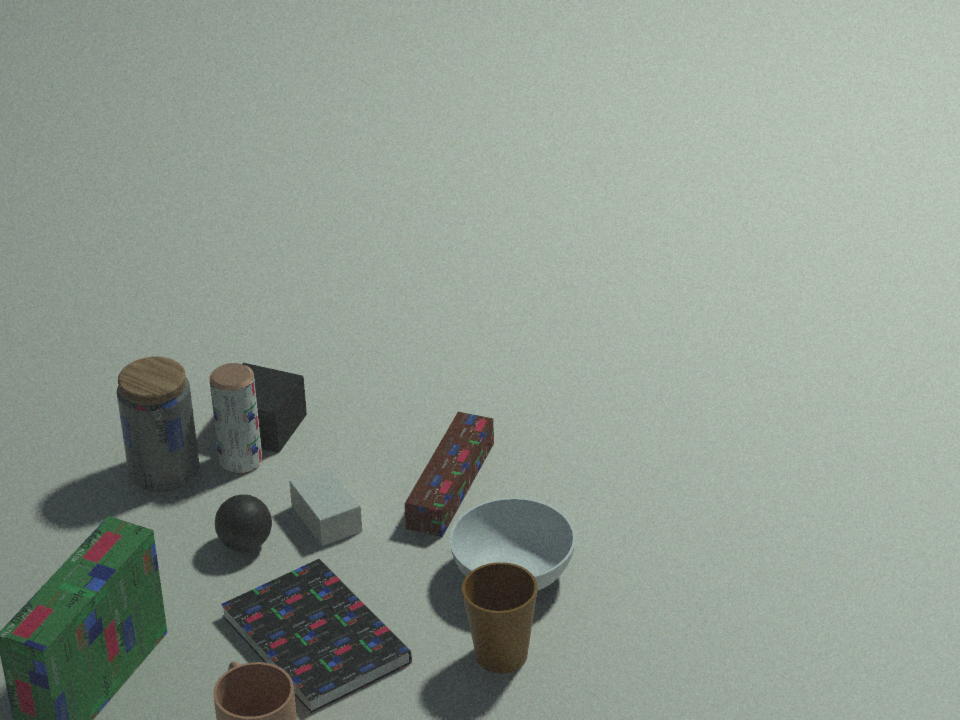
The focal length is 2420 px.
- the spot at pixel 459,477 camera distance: 2.86 metres
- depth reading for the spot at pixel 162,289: 3.26 metres
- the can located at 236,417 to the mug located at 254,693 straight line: 0.44 metres
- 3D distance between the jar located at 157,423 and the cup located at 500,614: 0.52 metres
